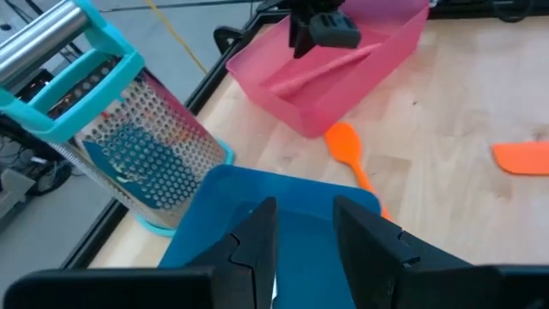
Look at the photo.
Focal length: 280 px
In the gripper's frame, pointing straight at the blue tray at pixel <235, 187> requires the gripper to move down.
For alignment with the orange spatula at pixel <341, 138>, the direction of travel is right.
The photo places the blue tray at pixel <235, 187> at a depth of 0.334 m.
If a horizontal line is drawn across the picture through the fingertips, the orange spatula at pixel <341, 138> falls above it.
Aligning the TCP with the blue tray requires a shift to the left.
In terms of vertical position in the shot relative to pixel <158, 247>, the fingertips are further up.
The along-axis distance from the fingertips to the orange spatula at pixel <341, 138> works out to 0.261 m.
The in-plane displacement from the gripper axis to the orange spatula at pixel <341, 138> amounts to 0.076 m to the right and 0.048 m down.
